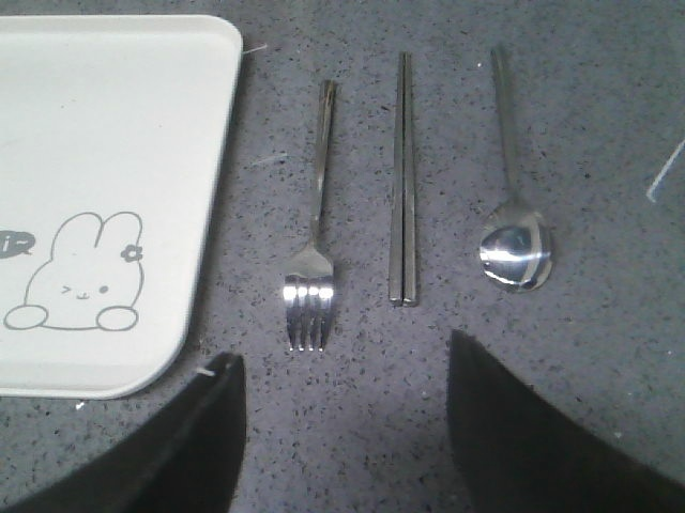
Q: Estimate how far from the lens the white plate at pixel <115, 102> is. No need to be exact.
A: around 343 mm
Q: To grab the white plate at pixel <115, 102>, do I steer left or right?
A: left
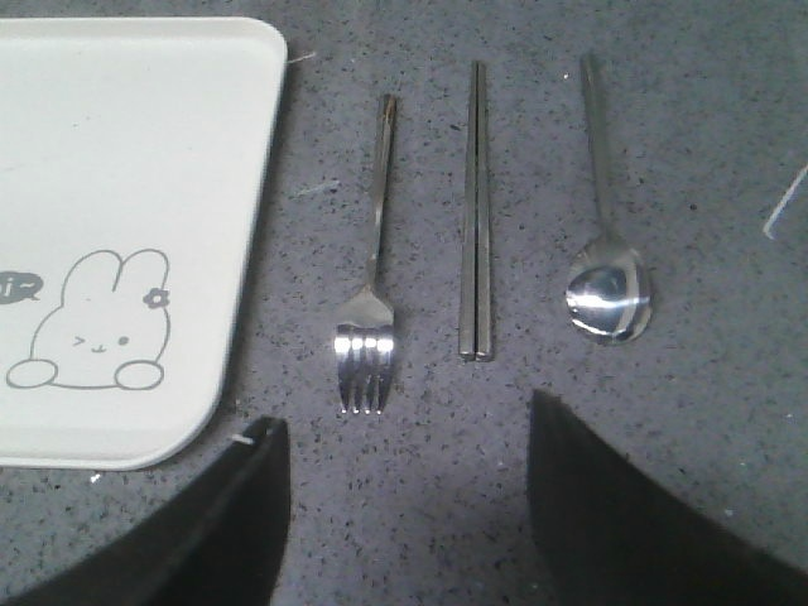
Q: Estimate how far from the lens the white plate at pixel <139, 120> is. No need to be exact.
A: around 344 mm
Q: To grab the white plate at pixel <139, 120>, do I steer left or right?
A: left
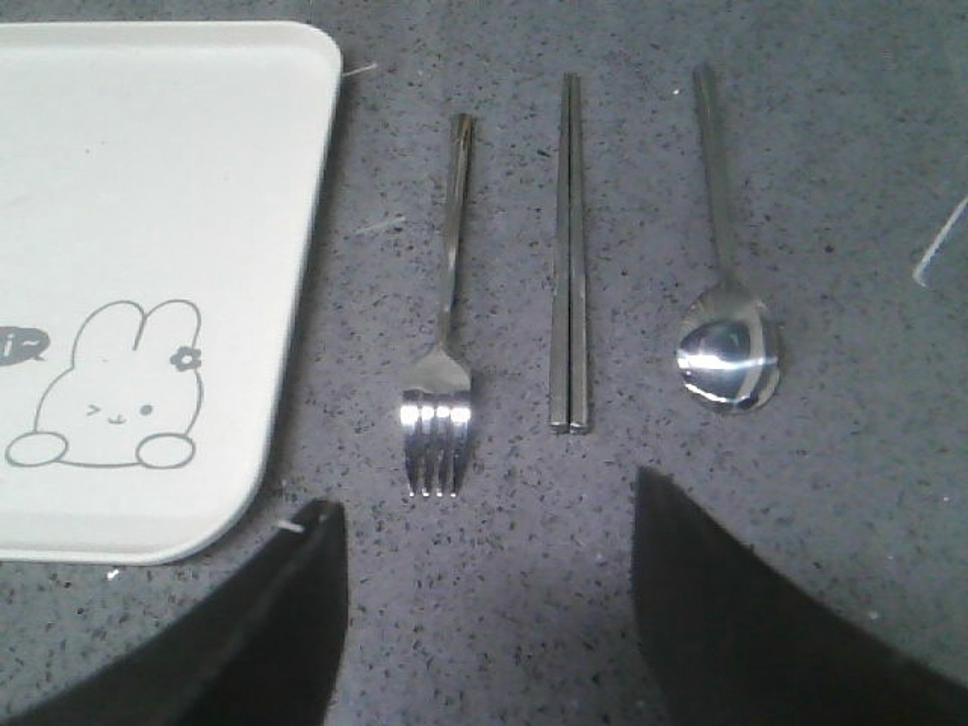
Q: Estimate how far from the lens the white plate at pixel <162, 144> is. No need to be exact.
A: around 343 mm
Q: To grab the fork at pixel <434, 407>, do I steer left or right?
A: left
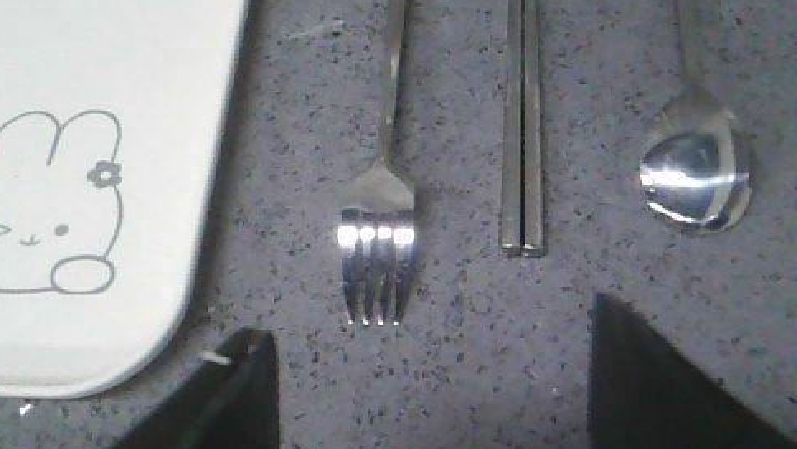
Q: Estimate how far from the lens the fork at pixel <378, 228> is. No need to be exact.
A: around 269 mm
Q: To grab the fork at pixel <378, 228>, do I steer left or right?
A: left
